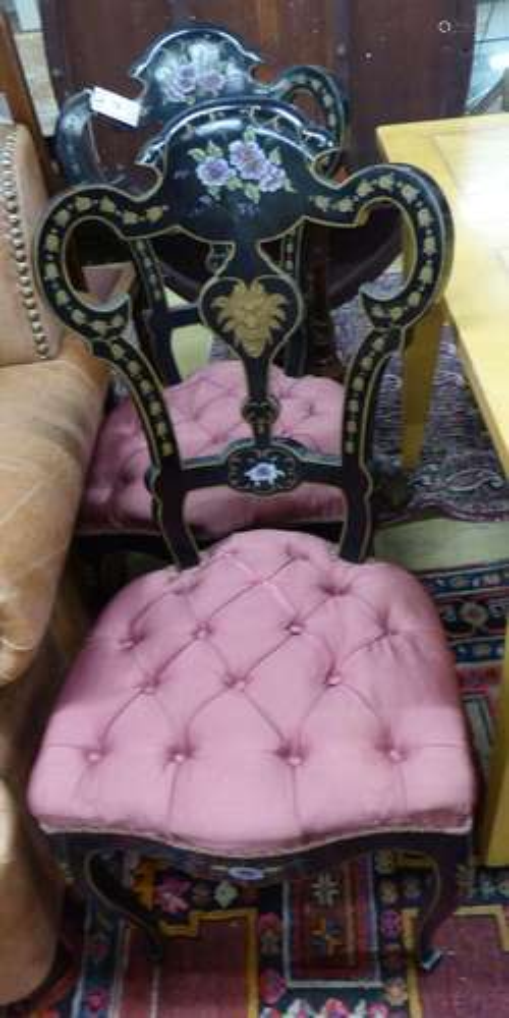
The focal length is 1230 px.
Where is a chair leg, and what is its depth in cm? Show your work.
Pixel: (440, 896)
Edge pixels: (422, 970), (459, 835)
Apparent size = √((459 − 422)² + (970 − 835)²) = 140 px
True size ≈ 14.1 cm
Distance = focal length × true size ÷ apparent size = 1230 × 14.1 ÷ 140 = 123.9 cm
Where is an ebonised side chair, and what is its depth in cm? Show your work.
Pixel: (255, 619)
Edge pixels: (243, 106), (261, 882)
Apparent size = √((261 − 243)² + (882 − 106)²) = 776 px
True size ≈ 76.7 cm
Distance = focal length × true size ÷ apparent size = 1230 × 76.7 ÷ 776 = 121.6 cm
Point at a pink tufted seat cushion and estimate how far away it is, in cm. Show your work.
Pixel: (259, 707)
Edge pixels: (47, 731), (455, 683)
Apparent size = √((455 − 47)² + (731 − 683)²) = 411 px
True size ≈ 41.1 cm
Distance = focal length × true size ÷ apparent size = 1230 × 41.1 ÷ 411 = 123.0 cm
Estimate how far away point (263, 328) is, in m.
1.222
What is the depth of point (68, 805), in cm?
118.5
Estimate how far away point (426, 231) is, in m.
1.111
